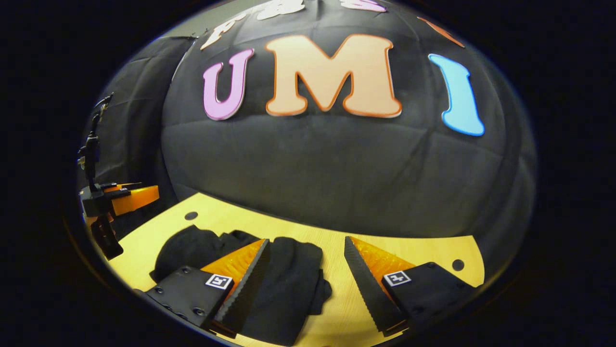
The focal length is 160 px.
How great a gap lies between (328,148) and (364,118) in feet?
0.441

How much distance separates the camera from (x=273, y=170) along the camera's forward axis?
0.484 metres

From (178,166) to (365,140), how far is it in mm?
795

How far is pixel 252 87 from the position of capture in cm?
39.0

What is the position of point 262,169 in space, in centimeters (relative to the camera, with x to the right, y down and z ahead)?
(-13.1, -7.0, 49.6)

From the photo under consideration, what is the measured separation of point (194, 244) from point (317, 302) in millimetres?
293

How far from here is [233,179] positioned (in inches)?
21.37

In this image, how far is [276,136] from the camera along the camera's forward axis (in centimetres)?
44.3

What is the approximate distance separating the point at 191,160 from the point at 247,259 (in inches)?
26.27

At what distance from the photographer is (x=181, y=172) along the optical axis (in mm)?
601

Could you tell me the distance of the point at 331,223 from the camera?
48.8 cm

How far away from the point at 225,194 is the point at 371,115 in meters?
0.595

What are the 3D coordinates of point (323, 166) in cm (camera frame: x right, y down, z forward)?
(5.4, -7.1, 43.0)

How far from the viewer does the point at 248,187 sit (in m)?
0.539

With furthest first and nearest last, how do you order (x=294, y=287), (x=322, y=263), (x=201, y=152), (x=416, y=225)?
(x=201, y=152) → (x=416, y=225) → (x=322, y=263) → (x=294, y=287)

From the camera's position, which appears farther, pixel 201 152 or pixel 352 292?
pixel 201 152

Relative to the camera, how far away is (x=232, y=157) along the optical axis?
0.512 meters

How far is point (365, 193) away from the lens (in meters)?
0.417

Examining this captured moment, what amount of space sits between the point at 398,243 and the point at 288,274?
0.284m

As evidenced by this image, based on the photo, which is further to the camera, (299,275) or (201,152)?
(201,152)

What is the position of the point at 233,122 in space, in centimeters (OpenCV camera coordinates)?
(-23.9, -25.4, 46.0)

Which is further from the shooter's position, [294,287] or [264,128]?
[264,128]

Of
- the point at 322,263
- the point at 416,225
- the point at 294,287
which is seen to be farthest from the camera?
the point at 416,225
